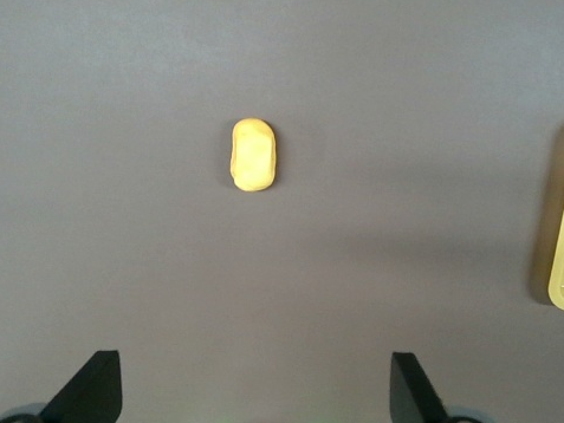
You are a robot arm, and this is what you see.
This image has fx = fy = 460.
Point to a potato.
Answer:
(254, 156)
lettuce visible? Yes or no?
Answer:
No.
What's the distance from my viewpoint to the spot at (370, 369)? A rough figure will do.
Answer:
26 inches from the camera.
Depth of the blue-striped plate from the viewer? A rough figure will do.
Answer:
I can't spot any blue-striped plate.
